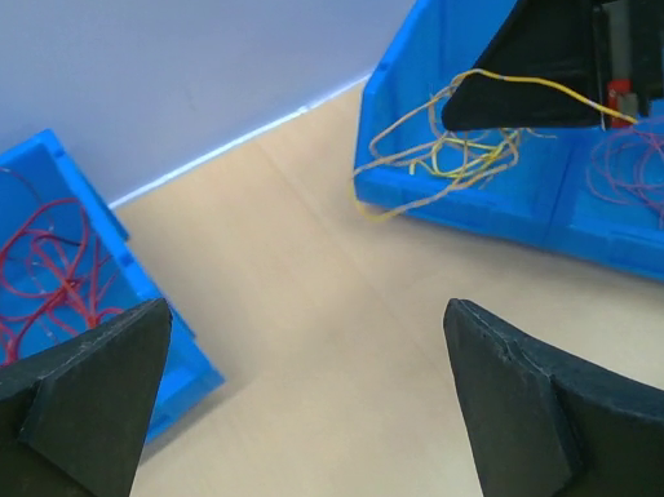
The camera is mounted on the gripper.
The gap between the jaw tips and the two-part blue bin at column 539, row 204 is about 0.26 meters.
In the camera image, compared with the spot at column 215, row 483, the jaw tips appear higher.
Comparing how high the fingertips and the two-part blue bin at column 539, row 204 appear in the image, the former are lower.
